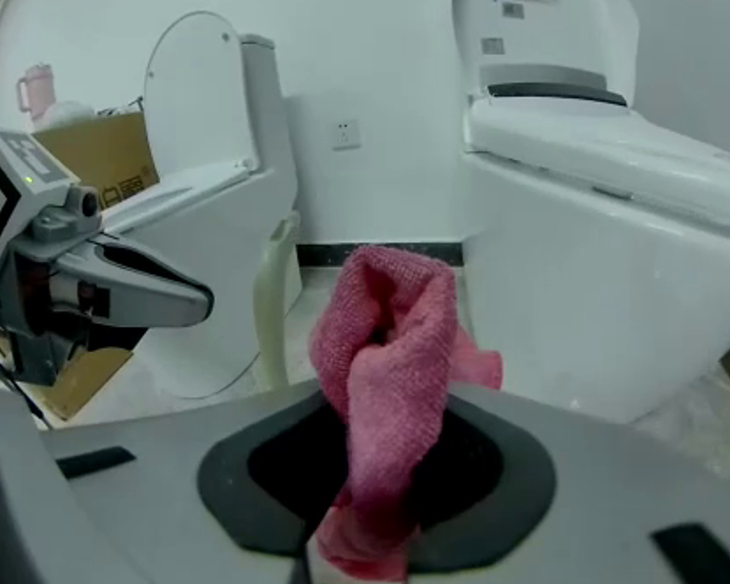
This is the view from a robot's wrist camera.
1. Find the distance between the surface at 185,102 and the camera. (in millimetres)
From the viewpoint of this photo, the surface at 185,102 is 476 millimetres away.
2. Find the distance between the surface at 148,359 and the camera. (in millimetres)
From the viewpoint of this photo, the surface at 148,359 is 483 millimetres away.
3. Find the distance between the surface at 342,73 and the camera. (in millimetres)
From the viewpoint of this photo, the surface at 342,73 is 583 millimetres away.
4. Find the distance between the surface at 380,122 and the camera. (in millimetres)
From the viewpoint of this photo, the surface at 380,122 is 648 millimetres away.
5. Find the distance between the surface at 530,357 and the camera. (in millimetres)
From the viewpoint of this photo, the surface at 530,357 is 331 millimetres away.
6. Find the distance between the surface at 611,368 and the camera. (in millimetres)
From the viewpoint of this photo, the surface at 611,368 is 219 millimetres away.
